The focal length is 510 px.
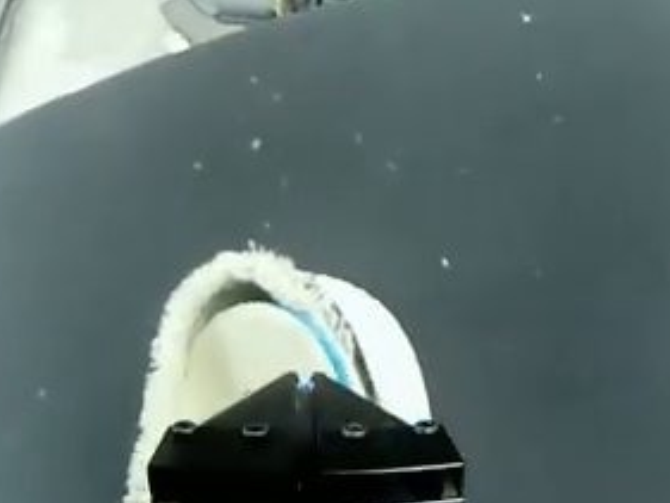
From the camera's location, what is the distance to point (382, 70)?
0.642 feet

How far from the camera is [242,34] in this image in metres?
0.220

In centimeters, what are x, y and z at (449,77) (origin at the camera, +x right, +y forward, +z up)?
(4.6, 18.7, 6.8)

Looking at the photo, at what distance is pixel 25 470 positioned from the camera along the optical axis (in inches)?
7.92

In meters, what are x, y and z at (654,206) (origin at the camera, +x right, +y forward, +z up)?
(0.116, 0.156, 0.013)

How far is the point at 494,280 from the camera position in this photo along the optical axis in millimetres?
168

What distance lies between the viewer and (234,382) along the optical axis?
0.140m

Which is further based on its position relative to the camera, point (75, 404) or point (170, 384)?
point (75, 404)

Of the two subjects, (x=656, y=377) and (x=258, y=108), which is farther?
(x=258, y=108)

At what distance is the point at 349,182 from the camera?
18.9cm

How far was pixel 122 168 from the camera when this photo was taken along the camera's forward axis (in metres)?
0.222

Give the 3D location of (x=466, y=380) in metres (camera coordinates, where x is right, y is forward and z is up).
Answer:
(0.044, 0.163, -0.044)

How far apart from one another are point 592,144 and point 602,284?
0.052m

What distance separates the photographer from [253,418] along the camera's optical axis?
0.094 metres

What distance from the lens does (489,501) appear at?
0.497 feet

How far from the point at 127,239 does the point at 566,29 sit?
8.26 inches

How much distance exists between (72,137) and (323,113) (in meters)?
0.140

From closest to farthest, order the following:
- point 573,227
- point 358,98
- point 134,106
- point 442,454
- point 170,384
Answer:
point 442,454 < point 170,384 < point 573,227 < point 358,98 < point 134,106

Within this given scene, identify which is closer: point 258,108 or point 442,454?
point 442,454

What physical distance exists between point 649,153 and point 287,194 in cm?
14.2

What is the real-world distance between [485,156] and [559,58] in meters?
0.054

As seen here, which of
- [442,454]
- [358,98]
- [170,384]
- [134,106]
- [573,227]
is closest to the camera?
[442,454]

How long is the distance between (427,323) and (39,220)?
199 millimetres
